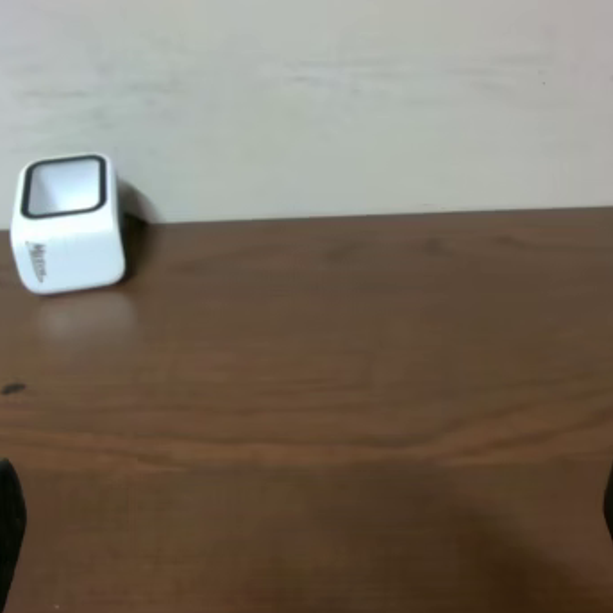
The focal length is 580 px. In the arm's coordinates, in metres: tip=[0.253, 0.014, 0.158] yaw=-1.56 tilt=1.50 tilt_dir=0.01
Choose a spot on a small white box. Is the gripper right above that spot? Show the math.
Small white box: at (68, 215)
Where the gripper would land: below the image
Offset right in the image ≈ -0.201 m
Offset up in the image ≈ 0.380 m
Image right, in the arm's axes = (cos(yaw), sin(yaw)) = (cos(-1.56), sin(-1.56)) = (0.011, -1.000)
Image up, in the arm's axes = (-sin(yaw), cos(yaw)) = (1.000, 0.011)
Move = offset right × image right + offset up × image up = -0.201 × (0.011, -1.000) + 0.380 × (1.000, 0.011) = (0.378, 0.205) m
Goal = tip + move = (0.253, 0.014) + (0.378, 0.205) = (0.631, 0.219) m
Distance to move = √(0.378² + 0.205²) = 0.430 m
Lined up (within 0.02 m)? 0.430 ≥ 0.02, so no
